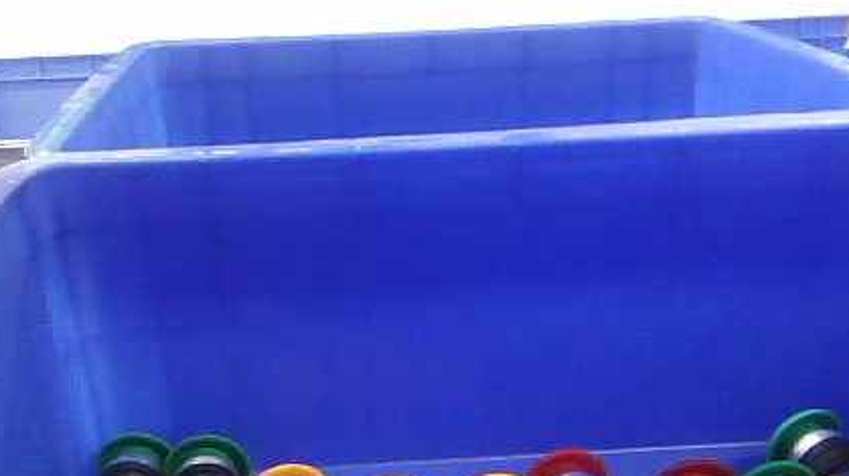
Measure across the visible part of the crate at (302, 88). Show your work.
Real span ≈ 43.0 cm
Opposite edges: (69, 100), (846, 59)
Apparent span = √((846 − 69)² + (100 − 59)²) = 778 px
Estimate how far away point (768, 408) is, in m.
0.483
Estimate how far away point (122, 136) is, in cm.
59.1
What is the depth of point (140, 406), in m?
0.457
